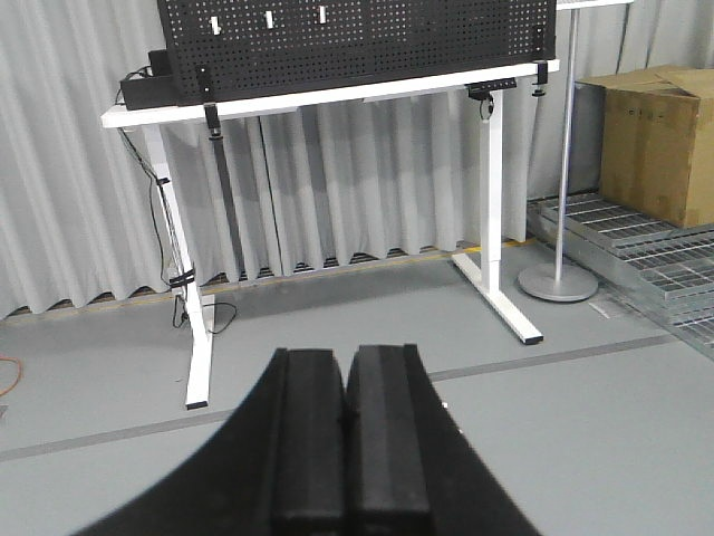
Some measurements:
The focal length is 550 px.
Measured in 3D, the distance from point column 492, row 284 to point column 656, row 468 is 2.8ft.
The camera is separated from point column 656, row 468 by 4.1ft.
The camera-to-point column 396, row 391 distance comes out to 0.3ft.
